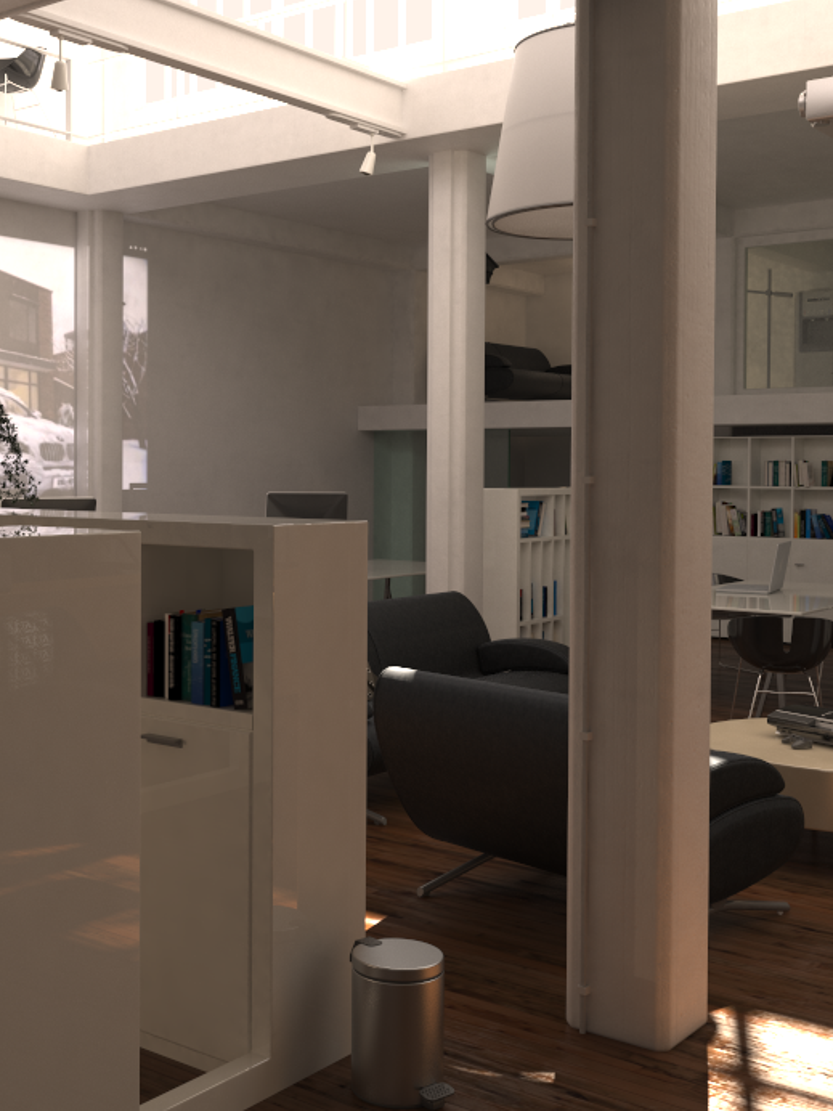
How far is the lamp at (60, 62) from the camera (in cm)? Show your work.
Edge pixels: (60, 35), (60, 92)
Actual span ≈ 38.0 cm
Span in pixels = 92 − 35 = 57 px
Focal length ≈ 1420 px
Depth = focal length × actual span ÷ span in pixels = 1420 × 38.0 ÷ 57 = 946.7 cm
